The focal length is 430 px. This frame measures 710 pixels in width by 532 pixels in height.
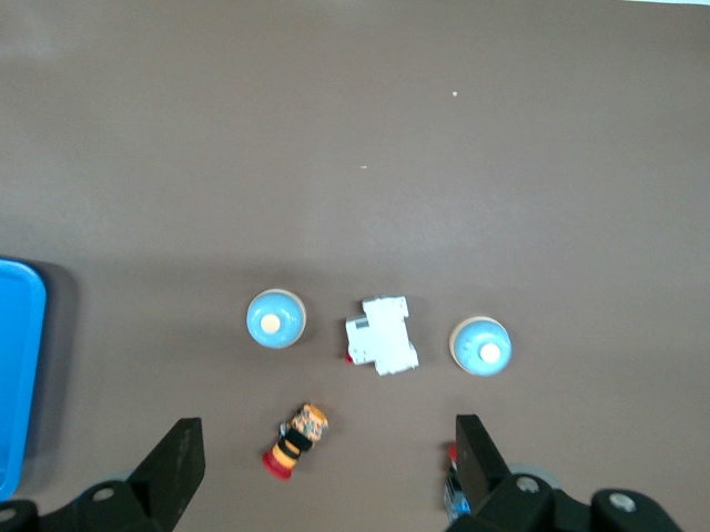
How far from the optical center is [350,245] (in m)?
0.473

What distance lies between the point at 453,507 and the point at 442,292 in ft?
0.757

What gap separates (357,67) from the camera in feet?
1.526

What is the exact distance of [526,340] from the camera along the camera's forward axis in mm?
479

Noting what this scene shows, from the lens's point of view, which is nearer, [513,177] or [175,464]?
[175,464]

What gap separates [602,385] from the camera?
0.481m

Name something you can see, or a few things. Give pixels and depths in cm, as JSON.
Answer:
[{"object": "blue switch", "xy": [453, 492], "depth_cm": 45.7}, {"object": "tray", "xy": [18, 371], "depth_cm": 47.3}]

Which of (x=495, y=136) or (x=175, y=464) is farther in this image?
(x=495, y=136)

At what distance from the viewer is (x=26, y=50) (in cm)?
46.2

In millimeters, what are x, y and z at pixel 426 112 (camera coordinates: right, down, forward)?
(75, -170, 467)

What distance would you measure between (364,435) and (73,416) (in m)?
0.328

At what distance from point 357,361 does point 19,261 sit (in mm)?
391

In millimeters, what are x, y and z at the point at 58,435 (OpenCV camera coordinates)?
(-338, 189, 480)

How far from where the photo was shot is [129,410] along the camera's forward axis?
1.573 feet

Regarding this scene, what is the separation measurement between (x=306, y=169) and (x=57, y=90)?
0.938 ft

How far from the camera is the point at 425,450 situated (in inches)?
19.03

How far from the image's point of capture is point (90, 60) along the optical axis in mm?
463

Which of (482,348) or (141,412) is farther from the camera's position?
(141,412)
